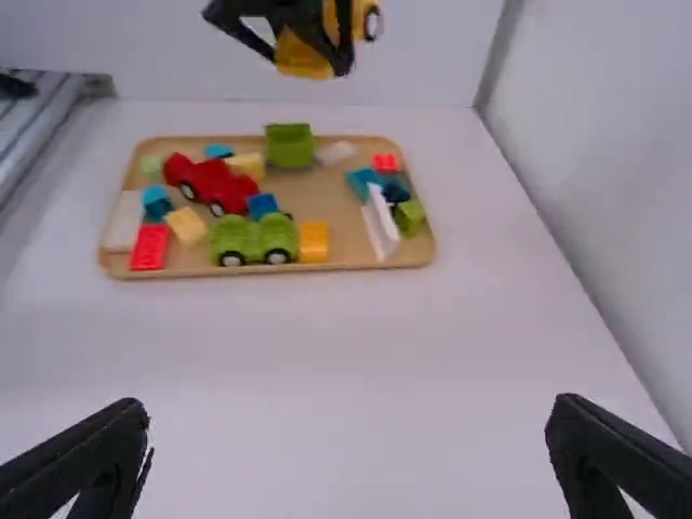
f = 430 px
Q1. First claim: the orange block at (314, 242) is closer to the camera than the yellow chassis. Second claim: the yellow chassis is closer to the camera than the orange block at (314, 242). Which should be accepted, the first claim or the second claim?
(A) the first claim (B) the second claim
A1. B

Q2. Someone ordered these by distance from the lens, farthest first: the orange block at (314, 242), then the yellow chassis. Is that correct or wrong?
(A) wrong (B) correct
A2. B

